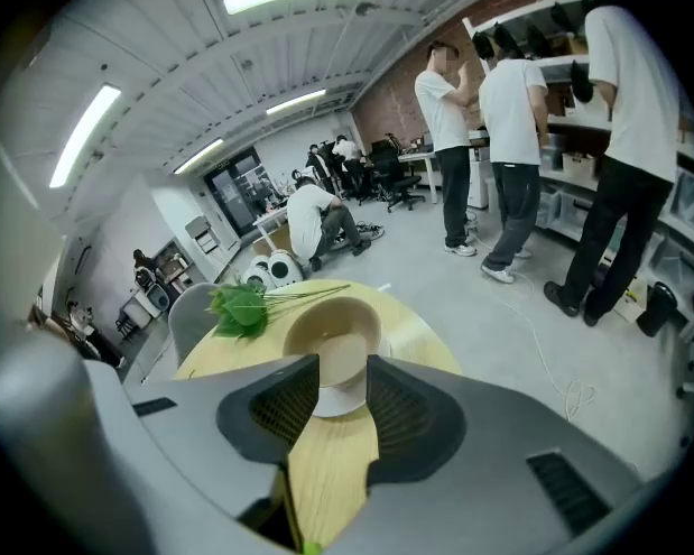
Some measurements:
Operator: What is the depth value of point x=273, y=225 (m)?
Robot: approximately 3.045 m
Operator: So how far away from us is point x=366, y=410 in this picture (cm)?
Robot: approximately 15.1 cm
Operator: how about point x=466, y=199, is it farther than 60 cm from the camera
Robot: yes
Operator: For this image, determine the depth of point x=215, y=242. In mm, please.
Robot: approximately 2806 mm
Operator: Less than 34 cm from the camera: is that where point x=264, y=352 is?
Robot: yes
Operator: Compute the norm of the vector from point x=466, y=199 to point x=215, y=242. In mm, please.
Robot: approximately 3927 mm
